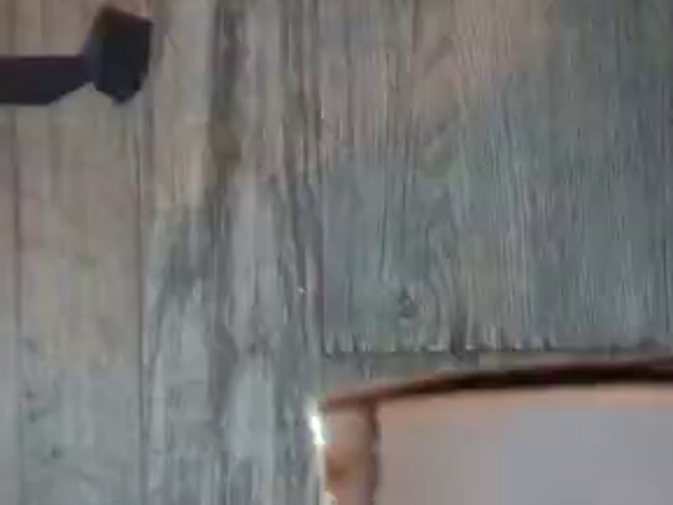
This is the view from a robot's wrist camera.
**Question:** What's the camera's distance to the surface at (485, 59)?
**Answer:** 546 millimeters from the camera.

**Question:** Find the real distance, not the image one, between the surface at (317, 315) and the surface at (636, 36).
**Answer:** Looks like 161 millimeters.

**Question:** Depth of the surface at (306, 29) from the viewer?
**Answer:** I'd estimate 549 millimeters.

